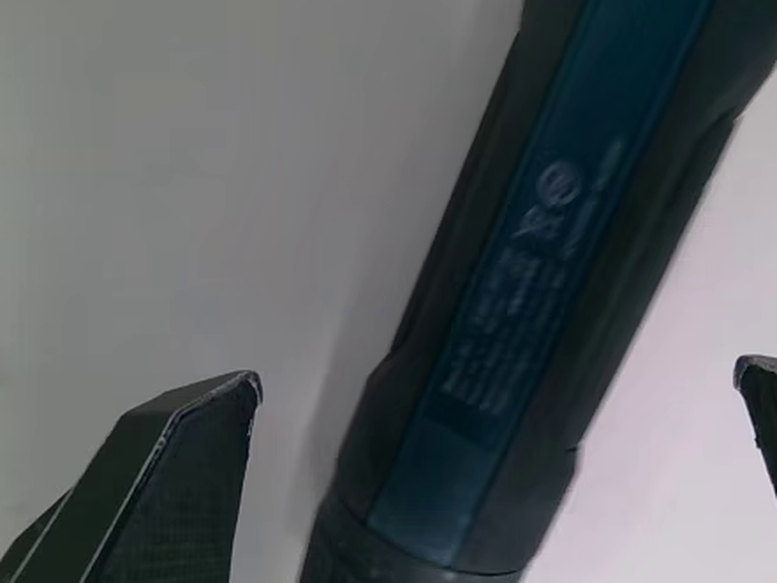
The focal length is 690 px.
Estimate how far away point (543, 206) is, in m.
0.103
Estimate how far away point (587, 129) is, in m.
0.101
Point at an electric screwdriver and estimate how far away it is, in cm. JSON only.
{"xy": [656, 27], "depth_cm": 9.7}
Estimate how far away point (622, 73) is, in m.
0.099
